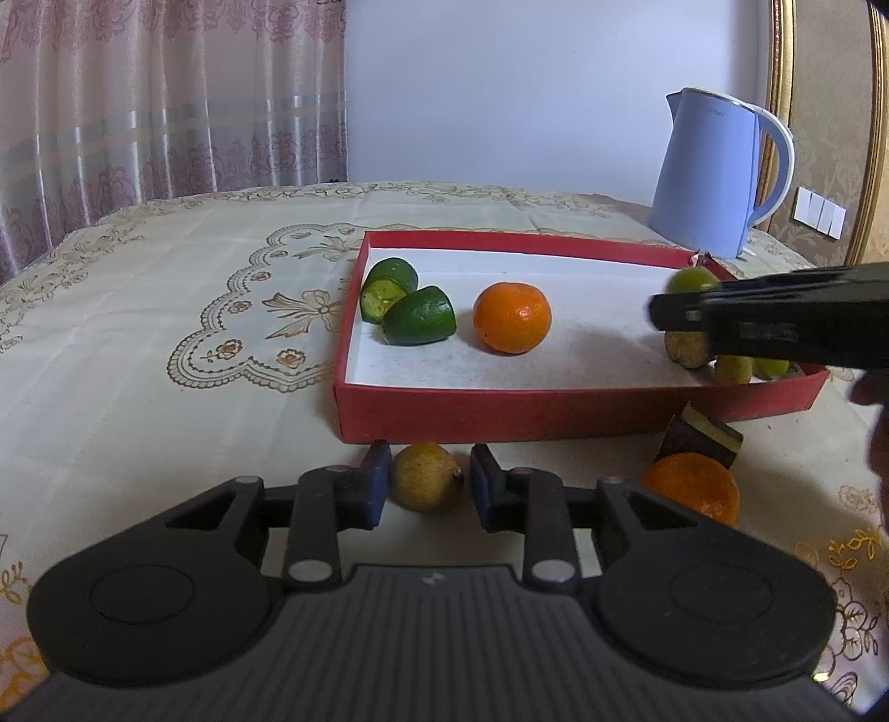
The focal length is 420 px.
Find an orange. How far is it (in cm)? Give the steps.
Pixel: (512, 317)
Edges: (472, 318), (552, 318)
Size in the image = 552 - 472 = 80 px
True size ≈ 4.6 cm
Depth = focal length × true size / size in the image = 420 × 4.6 / 80 = 24.1 cm
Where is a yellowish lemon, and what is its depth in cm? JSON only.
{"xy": [426, 485], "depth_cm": 13.6}
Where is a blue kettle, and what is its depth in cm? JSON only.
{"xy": [717, 173], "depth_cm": 41.5}
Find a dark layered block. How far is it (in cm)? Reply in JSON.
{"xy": [702, 435], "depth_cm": 14.6}
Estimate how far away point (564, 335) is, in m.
0.257
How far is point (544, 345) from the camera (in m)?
0.246
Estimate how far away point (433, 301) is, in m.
0.227
